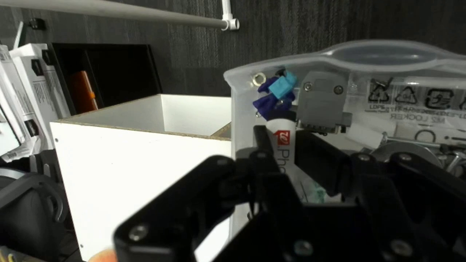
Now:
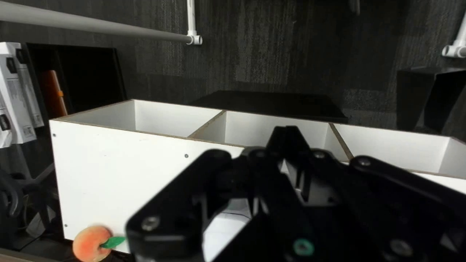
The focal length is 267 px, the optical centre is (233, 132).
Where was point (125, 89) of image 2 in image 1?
[161, 88]
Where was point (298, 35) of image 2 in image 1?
[356, 1]
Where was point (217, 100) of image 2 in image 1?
hidden
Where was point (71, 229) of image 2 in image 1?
[89, 250]
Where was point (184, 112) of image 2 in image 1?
[217, 106]
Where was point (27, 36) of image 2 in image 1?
[70, 42]
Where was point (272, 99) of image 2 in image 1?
hidden
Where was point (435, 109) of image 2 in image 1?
out of view
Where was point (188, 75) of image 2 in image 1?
[225, 65]
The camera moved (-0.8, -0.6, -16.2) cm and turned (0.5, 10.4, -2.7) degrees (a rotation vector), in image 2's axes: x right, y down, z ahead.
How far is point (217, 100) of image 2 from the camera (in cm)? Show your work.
Match in image 1: hidden, so can't triangulate
Depth ≈ 103.7 cm
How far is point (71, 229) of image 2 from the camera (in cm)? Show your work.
Match in image 1: (89, 250)
Lens distortion: small
Corrected for the turn = (89, 250) rotated by (-0.5, -10.4, 2.7) degrees = (11, 259)
Parallax in x = 11 − 71 = -60 px
Pixels from centre = 11 − 233 = -222 px
Depth = (focal length × move right − pixels from centre × move ahead) ÷ parallax = (267 × (-0.8) − (-222) × (-16.2)) ÷ (-60) = (-213.6 − 3596.4) ÷ (-60) = -3810 ÷ (-60) = 63.5 cm
